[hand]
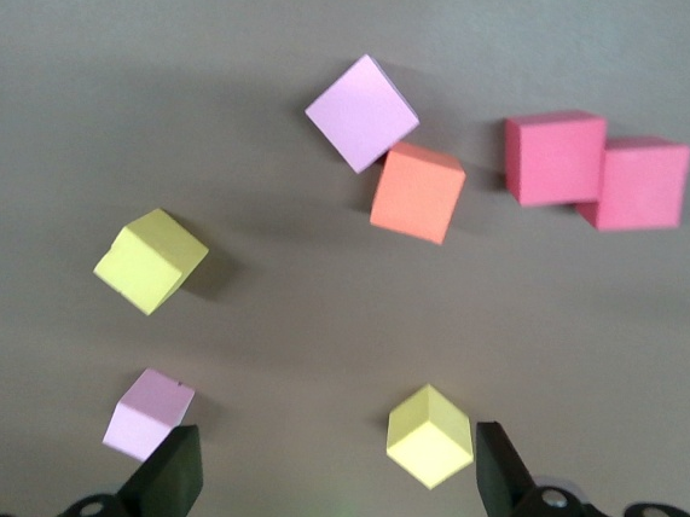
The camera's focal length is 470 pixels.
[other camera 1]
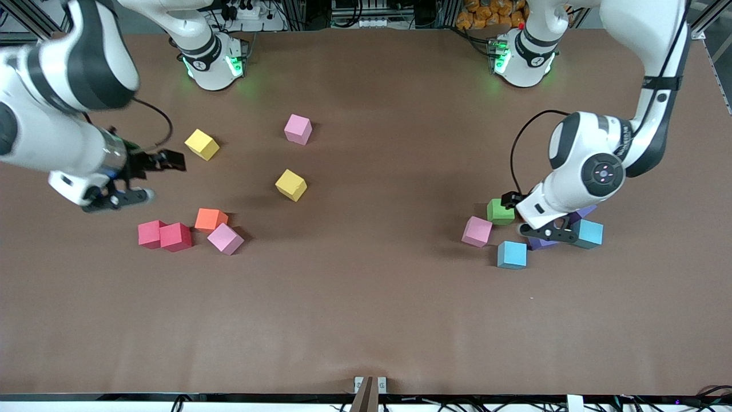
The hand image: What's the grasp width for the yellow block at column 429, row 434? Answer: ~9.1 cm
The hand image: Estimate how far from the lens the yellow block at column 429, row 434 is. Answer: ~45.0 cm
